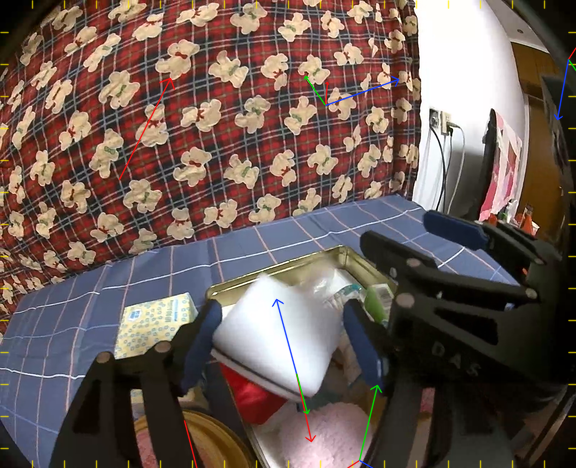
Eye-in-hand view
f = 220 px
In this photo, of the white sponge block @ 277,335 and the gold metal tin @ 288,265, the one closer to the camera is the white sponge block.
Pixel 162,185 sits 35.1 cm from the camera.
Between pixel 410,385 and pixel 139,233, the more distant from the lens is pixel 139,233.
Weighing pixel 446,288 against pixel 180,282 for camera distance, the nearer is pixel 446,288.
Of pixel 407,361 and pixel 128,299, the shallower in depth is pixel 407,361.
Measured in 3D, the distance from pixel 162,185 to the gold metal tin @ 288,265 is 27.3 cm.
